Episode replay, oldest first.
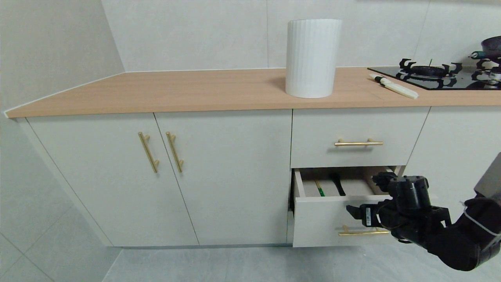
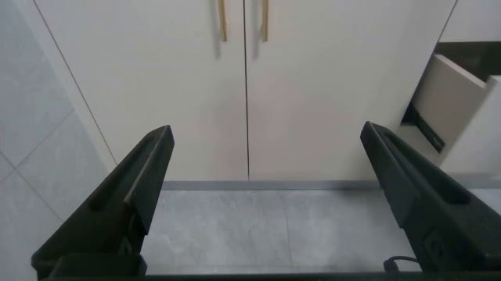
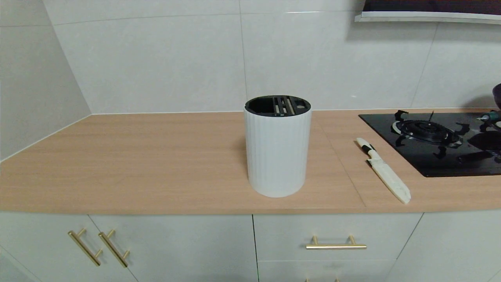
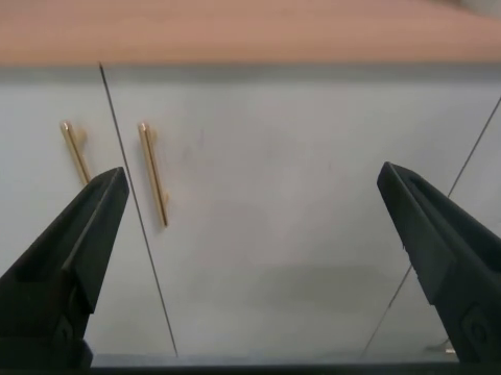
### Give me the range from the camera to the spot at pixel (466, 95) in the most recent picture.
35.4 cm

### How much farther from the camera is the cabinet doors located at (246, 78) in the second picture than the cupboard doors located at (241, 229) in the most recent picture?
11.1 cm

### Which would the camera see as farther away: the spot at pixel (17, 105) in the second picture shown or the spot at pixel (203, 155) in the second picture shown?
the spot at pixel (203, 155) in the second picture shown

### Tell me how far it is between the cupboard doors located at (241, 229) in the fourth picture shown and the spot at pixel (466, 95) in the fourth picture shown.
30.4 cm

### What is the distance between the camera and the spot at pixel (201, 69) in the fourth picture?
32.1 cm

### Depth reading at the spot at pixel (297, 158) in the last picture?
40.0 cm

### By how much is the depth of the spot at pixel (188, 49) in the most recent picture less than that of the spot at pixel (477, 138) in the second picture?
20.4 cm

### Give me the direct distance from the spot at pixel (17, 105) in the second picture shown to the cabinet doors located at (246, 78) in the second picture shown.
46.7 cm

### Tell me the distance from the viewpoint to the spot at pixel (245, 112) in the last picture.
35.5 cm

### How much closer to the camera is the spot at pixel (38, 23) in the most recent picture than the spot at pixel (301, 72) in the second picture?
29.5 cm

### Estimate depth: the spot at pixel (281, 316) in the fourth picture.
67.0 cm

